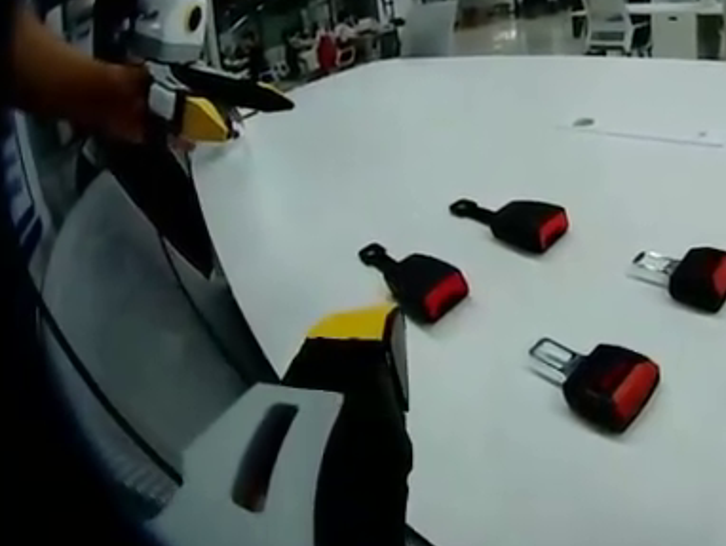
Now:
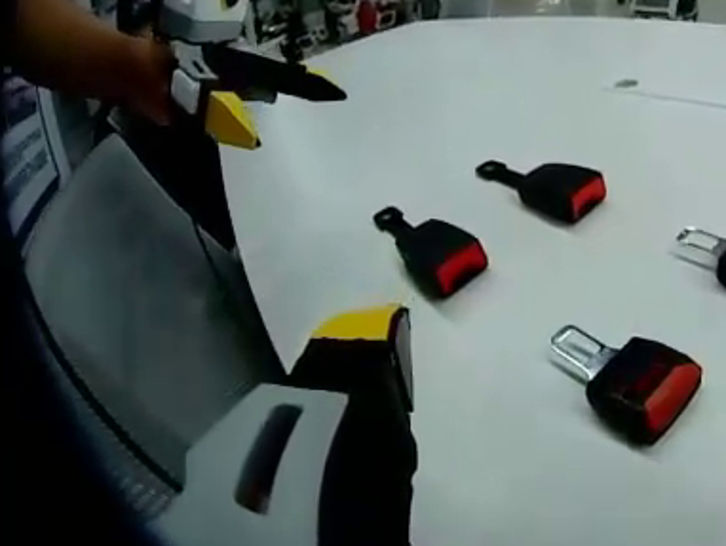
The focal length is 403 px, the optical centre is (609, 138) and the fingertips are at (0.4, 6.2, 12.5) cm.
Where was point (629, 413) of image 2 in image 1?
[600, 405]
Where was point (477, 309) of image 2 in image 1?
[463, 330]
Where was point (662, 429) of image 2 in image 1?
[629, 418]
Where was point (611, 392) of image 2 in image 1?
[583, 389]
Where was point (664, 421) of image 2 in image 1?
[630, 411]
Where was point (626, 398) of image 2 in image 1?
[596, 392]
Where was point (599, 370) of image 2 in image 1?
[572, 372]
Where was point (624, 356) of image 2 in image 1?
[592, 360]
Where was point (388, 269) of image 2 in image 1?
[378, 297]
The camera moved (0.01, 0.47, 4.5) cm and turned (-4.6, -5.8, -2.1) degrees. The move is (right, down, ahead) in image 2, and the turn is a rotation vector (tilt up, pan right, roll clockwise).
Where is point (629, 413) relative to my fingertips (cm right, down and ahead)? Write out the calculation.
In image 1: (600, 405)
Lens distortion: large, but it has little effect on this depth
With the camera's turn undone = (600, 405) rotated by (4.6, 5.8, 2.1) degrees = (632, 361)
Disparity in y = 361 − 413 = -52 px
Pixels from centre = 361 − 138 = 223 px
Depth = (focal length × move down − pixels from centre × move ahead) / disparity = (403 × 0.47 − 223 × 4.5) / (-52) = (189.41 − 1003.5) / (-52) = -814.09 / (-52) = 15.7 cm
Right of the camera ≈ 0.9 cm
Down from the camera ≈ 13.0 cm
From the fingertips = (right, down, depth) − fingertips = (0.9, 13.0, 15.7) − (0.4, 6.2, 12.5) = (0.5, 6.8, 3.2) cm
Between the fingers? no
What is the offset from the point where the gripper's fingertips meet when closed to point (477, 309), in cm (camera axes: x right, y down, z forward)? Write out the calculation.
In image 1: (463, 330)
Lens distortion: too large to triangulate
Depth by eye ≈ 26.1 cm
Right of the camera ≈ -9.5 cm
Down from the camera ≈ 12.4 cm
From the fingertips = (right, down, depth) − fingertips = (-9.5, 12.4, 26.1) − (0.4, 6.2, 12.5) = (-9.9, 6.2, 13.6) cm
Between the fingers? no
